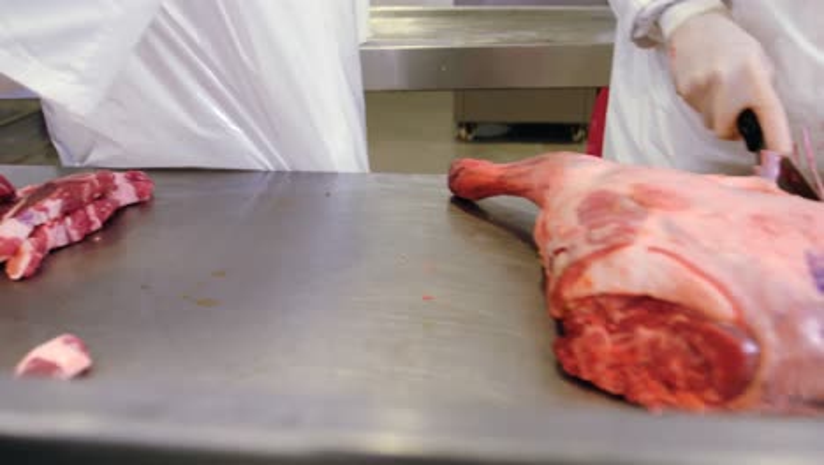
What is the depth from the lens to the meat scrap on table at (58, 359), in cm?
65.8
